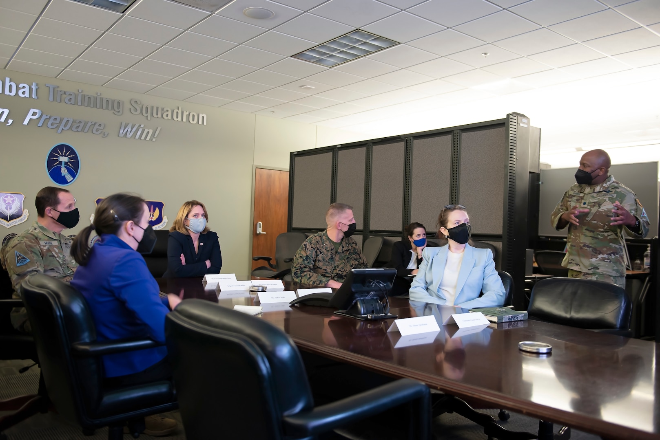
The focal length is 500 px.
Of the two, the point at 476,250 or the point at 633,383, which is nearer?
the point at 633,383

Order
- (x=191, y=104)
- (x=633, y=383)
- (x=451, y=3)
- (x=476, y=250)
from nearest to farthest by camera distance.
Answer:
(x=633, y=383) → (x=476, y=250) → (x=451, y=3) → (x=191, y=104)

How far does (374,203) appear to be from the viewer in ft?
18.6

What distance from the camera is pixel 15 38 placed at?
4945mm

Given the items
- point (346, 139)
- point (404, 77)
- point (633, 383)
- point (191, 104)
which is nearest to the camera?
point (633, 383)

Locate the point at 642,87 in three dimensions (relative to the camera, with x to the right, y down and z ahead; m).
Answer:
(3.82, -1.62, 6.14)

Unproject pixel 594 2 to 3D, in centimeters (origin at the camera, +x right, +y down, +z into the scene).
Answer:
(204, -168, 387)

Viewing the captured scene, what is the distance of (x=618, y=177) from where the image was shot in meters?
5.39

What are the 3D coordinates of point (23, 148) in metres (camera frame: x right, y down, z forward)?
(-3.68, -0.86, 6.00)

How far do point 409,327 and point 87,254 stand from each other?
46.4 inches

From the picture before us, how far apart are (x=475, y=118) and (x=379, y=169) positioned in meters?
3.31

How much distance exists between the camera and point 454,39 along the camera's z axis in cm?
471

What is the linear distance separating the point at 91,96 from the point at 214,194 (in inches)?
84.2

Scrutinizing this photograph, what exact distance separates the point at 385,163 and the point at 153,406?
4157 millimetres

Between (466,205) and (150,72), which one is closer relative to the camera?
(466,205)

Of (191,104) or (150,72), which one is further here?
(191,104)

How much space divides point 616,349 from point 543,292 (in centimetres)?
89

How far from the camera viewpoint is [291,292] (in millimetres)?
2508

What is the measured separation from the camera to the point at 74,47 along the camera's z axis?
5.20 m

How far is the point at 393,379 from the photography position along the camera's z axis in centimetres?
179

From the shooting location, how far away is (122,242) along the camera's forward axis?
6.08 ft

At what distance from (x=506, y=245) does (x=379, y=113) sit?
4172 millimetres

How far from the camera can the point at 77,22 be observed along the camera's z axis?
455cm
